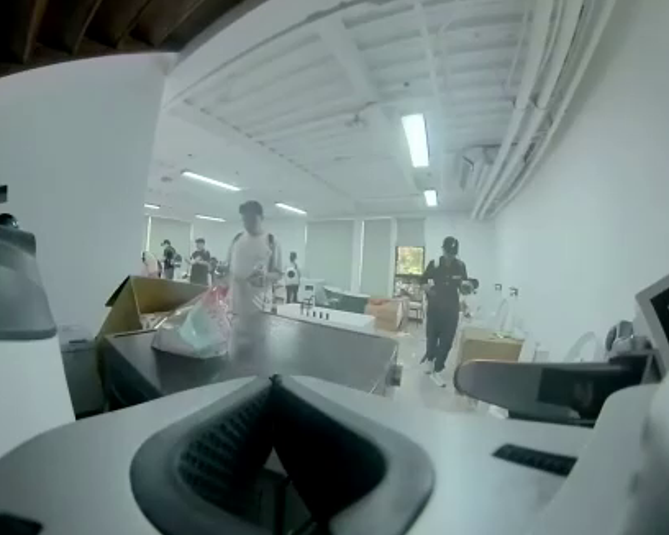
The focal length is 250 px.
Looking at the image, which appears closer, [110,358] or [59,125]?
[110,358]

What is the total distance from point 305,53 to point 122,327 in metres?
2.22

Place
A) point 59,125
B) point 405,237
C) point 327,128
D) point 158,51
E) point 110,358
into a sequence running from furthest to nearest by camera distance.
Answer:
point 405,237
point 327,128
point 158,51
point 59,125
point 110,358

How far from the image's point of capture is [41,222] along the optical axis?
2.342 ft

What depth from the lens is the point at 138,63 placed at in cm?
100.0

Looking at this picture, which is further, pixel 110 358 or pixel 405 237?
pixel 405 237

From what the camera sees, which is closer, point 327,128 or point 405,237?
point 327,128

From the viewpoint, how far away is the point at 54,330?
0.17 meters

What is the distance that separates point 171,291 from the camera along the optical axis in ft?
3.41

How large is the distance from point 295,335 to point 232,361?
10.58 inches

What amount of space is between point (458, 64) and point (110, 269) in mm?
3005

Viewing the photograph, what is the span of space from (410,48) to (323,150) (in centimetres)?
202.3

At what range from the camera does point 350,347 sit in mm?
670

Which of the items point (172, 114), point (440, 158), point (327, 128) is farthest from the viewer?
point (440, 158)

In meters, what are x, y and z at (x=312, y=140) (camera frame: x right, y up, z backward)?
(-0.240, 1.702, -3.103)

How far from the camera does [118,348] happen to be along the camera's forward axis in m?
0.39

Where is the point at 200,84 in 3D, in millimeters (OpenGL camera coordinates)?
(-974, 1463, -1472)

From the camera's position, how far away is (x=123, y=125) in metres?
1.05

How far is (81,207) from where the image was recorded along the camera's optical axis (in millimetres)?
912

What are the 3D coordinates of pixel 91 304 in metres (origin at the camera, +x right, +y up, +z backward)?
(-1.435, -0.251, -1.033)

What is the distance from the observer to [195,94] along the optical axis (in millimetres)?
1868

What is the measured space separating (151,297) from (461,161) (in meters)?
4.25

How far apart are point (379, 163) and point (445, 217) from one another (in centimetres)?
200.6
